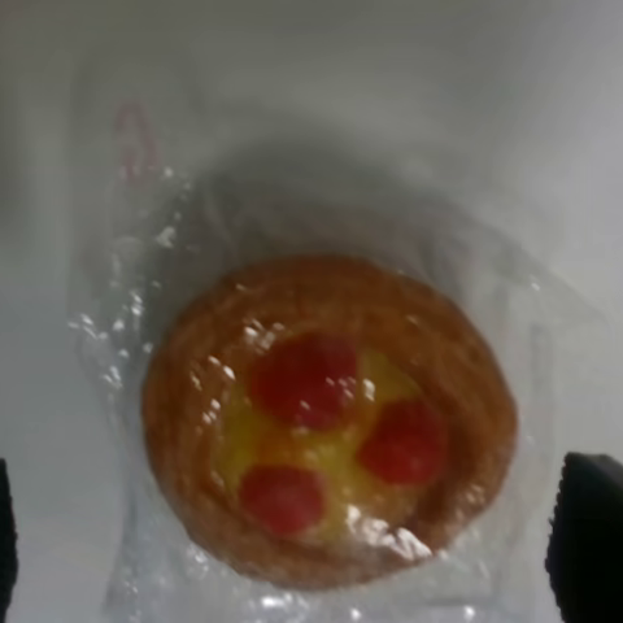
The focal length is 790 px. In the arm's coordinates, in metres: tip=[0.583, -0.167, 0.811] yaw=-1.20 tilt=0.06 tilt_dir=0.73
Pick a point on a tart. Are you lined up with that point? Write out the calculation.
Tart: at (327, 421)
Where the gripper would land: (287, 432)
Error right in the image ≈ 0.007 m
Error up in the image ≈ 0.002 m
Image right, in the arm's axes = (cos(yaw), sin(yaw)) = (cos(-1.20), sin(-1.20)) = (0.362, -0.932)
Image up, in the arm's axes = (-sin(yaw), cos(yaw)) = (0.932, 0.362)
Move = error right × image right + error up × image up = 0.007 × (0.362, -0.932) + 0.002 × (0.932, 0.362) = (0.004, -0.006) m
Goal = tip + move = (0.583, -0.167) + (0.004, -0.006) = (0.587, -0.173) m
Length of the move = √(0.004² + (-0.006)²) = 0.007 m
Lined up (within 0.02 m)? 0.007 < 0.02, so yes
